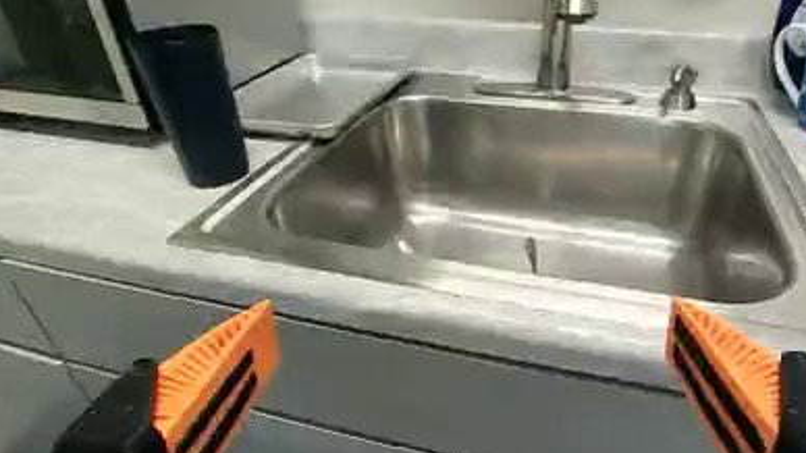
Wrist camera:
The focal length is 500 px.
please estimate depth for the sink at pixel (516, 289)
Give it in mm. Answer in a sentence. The sink at pixel (516, 289) has a depth from the camera of 413 millimeters.
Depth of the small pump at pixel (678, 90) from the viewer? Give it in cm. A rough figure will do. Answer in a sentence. The distance between the lens and the small pump at pixel (678, 90) is 76 centimeters.
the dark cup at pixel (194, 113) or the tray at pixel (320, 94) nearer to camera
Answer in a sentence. Looking at the dark cup at pixel (194, 113) and the tray at pixel (320, 94), the camera sits closer to the dark cup.
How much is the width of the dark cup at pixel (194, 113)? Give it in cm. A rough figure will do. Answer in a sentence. The true width of the dark cup at pixel (194, 113) is 8 centimeters.
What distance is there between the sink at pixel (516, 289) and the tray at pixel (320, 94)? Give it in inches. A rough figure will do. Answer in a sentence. The straight-line distance between the sink at pixel (516, 289) and the tray at pixel (320, 94) is 21 inches.
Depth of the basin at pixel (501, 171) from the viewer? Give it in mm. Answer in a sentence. In this image, the depth of the basin at pixel (501, 171) is roughly 843 millimeters.
